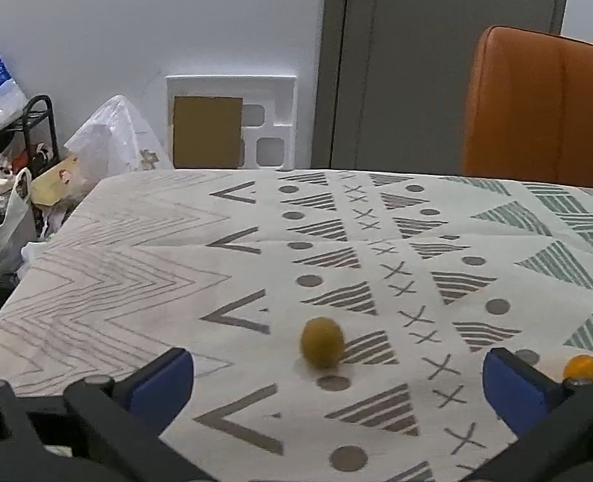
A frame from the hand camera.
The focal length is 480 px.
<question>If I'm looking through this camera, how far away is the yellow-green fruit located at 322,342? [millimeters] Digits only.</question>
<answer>257</answer>
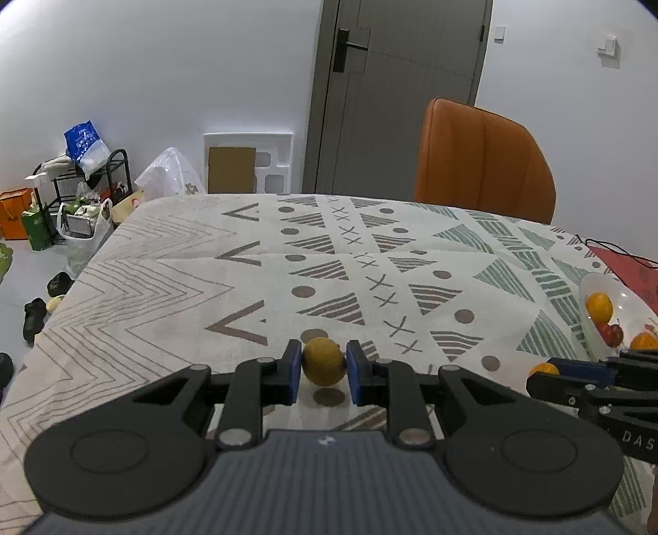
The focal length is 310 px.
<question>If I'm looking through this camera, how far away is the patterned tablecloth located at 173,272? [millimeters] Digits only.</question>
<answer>240</answer>
